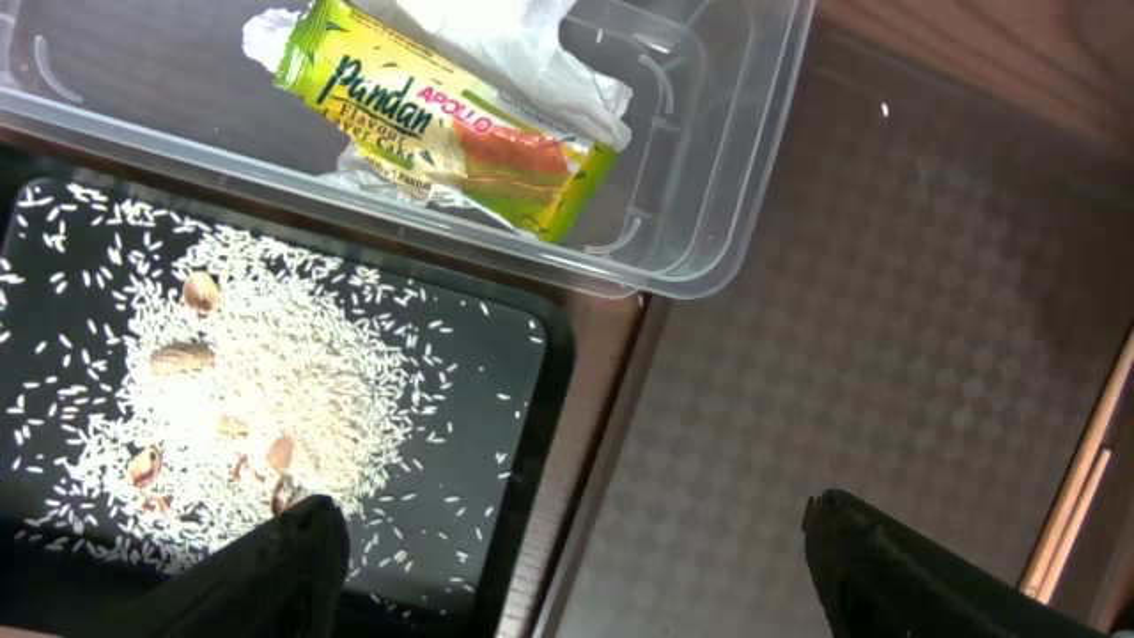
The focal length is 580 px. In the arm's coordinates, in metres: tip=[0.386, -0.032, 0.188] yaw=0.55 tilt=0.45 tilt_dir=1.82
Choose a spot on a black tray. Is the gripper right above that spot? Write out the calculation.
Black tray: at (514, 364)
Spot straight below the gripper: (514, 377)
Error right in the picture ≈ 0.000 m
Error up in the picture ≈ 0.007 m
Picture right, in the arm's axes = (cos(yaw), sin(yaw)) = (cos(0.55), sin(0.55)) = (0.853, 0.523)
Picture up, in the arm's axes = (-sin(yaw), cos(yaw)) = (-0.523, 0.853)
Move = error right × picture right + error up × picture up = 0.000 × (0.853, 0.523) + 0.007 × (-0.523, 0.853) = (-0.004, 0.006) m
Goal = tip + move = (0.386, -0.032) + (-0.004, 0.006) = (0.382, -0.026) m
Distance to move = √((-0.004)² + 0.006²) = 0.007 m
Lined up (within 0.02 m)? 0.007 < 0.02, so yes
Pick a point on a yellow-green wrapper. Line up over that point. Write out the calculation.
Yellow-green wrapper: at (443, 133)
Spot straight below the gripper: (514, 377)
Error right in the picture ≈ -0.034 m
Error up in the picture ≈ 0.110 m
Picture right, in the arm's axes = (cos(yaw), sin(yaw)) = (cos(0.55), sin(0.55)) = (0.853, 0.523)
Picture up, in the arm's axes = (-sin(yaw), cos(yaw)) = (-0.523, 0.853)
Move = error right × picture right + error up × picture up = -0.034 × (0.853, 0.523) + 0.110 × (-0.523, 0.853) = (-0.087, 0.076) m
Goal = tip + move = (0.386, -0.032) + (-0.087, 0.076) = (0.299, 0.044) m
Distance to move = √((-0.087)² + 0.076²) = 0.116 m
Lined up already (within 0.02 m)? 0.116 ≥ 0.02, so no
